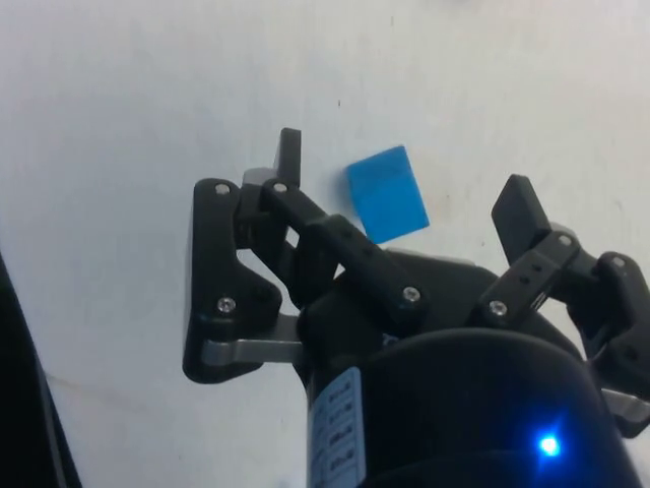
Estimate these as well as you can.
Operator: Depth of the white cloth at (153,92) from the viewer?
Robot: ~0.467 m.
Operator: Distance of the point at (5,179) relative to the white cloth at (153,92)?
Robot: ~0.150 m.
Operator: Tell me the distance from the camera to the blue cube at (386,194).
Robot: ~0.462 m.
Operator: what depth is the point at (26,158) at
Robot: ~0.495 m.
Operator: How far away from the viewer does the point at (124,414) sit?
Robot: ~0.669 m.
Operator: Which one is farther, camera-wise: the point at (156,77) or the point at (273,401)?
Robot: The point at (273,401).
